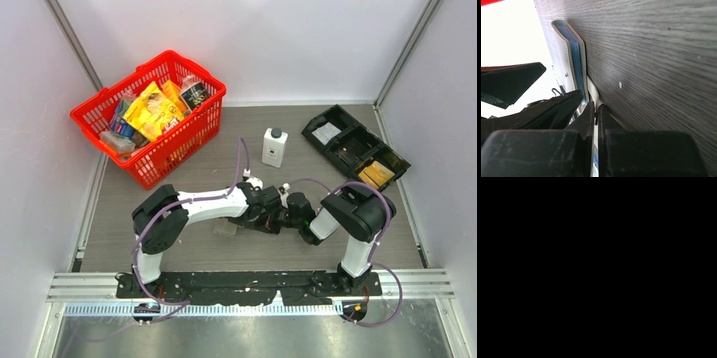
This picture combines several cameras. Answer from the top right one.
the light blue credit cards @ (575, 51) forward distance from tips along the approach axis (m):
0.036
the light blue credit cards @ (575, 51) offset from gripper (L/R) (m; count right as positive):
-0.021
